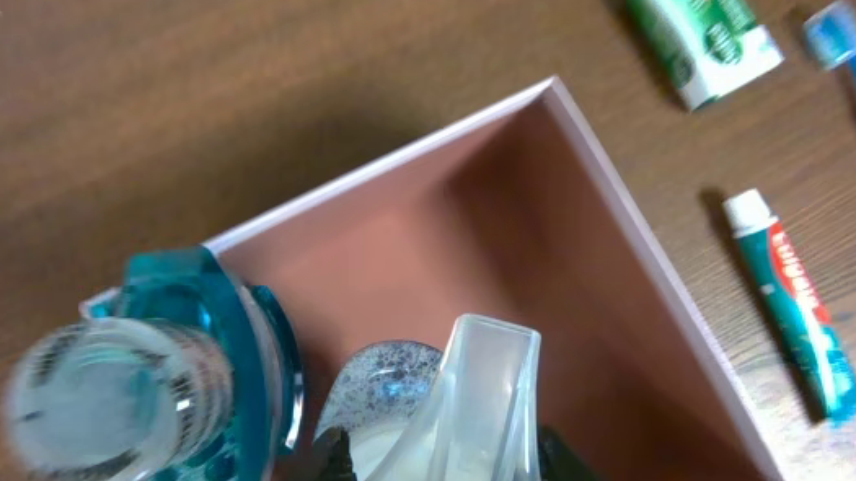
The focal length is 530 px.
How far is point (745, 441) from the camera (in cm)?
21.2
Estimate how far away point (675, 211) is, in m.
0.319
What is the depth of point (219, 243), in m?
0.185
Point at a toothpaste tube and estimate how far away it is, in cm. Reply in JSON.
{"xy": [796, 307], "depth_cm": 30.1}
